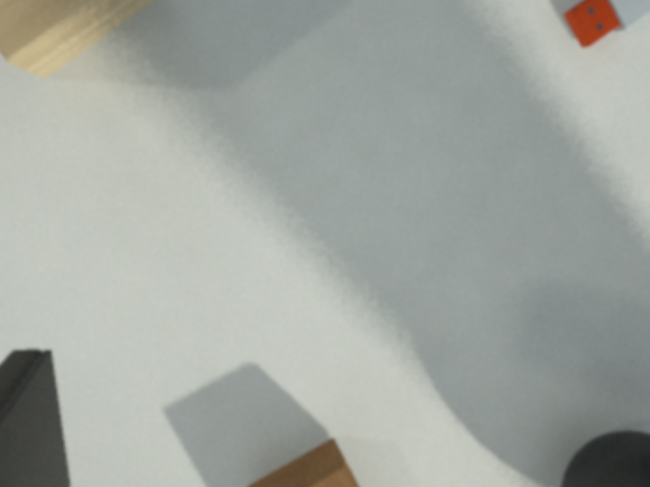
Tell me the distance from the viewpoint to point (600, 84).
The photo places point (600, 84) at a depth of 8.3 in.

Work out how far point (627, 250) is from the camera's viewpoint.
The range from the camera to point (627, 250) is 8.8 in.

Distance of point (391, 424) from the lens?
Point (391, 424) appears at a camera distance of 8.5 in.

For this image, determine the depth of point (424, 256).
From the lens, point (424, 256) is about 8.2 in away.

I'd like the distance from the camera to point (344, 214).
In this image, the depth of point (344, 214) is roughly 7.9 in.

